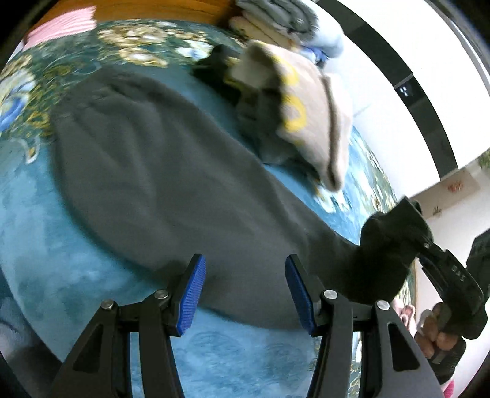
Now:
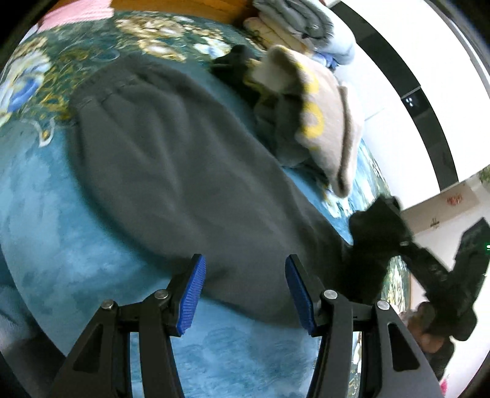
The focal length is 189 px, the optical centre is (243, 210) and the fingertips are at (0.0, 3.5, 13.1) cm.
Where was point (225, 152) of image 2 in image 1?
[201, 155]
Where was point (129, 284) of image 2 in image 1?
[112, 291]
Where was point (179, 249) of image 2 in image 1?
[154, 255]
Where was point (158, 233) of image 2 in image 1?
[133, 240]
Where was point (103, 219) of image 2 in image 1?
[84, 229]
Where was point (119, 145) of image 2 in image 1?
[95, 157]
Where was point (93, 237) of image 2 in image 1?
[76, 246]
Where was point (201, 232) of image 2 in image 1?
[176, 236]
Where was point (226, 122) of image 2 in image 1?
[201, 124]
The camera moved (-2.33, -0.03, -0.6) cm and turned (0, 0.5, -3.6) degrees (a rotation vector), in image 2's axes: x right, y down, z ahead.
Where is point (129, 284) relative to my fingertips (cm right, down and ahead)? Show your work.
Match in image 1: (112, 291)
Lens distortion: too large to triangulate
Depth by eye ≈ 12.2 cm
Right of the camera ≈ -9.1 cm
Down from the camera ≈ 5.9 cm
From the fingertips = (right, down, depth) − fingertips = (-9.1, 5.9, 12.2) − (0.0, 3.5, 13.1) = (-9.1, 2.4, -0.9) cm
Between the fingers? no
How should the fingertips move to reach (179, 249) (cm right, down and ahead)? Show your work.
Match in image 1: (154, 255)
Lens distortion: too large to triangulate
Depth by eye ≈ 14.0 cm
Right of the camera ≈ -5.0 cm
Down from the camera ≈ 3.0 cm
From the fingertips = (right, down, depth) − fingertips = (-5.0, 3.0, 14.0) − (0.0, 3.5, 13.1) = (-5.0, -0.5, 0.9) cm
Between the fingers? no
